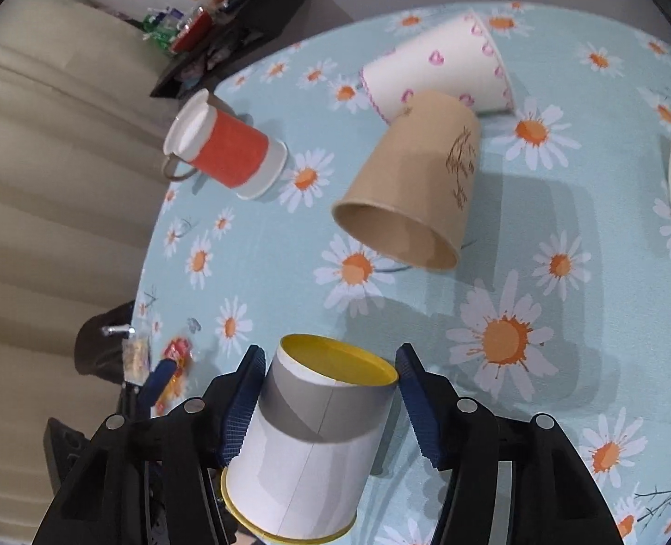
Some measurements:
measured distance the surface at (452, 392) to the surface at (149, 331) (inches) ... 16.3
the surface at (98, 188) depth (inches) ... 29.5
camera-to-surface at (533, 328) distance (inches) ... 4.8
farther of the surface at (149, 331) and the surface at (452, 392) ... surface at (149, 331)
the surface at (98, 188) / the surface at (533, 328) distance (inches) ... 47.9
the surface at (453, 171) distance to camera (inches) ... 4.6
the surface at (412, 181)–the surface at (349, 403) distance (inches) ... 3.6
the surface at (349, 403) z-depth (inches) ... 3.7
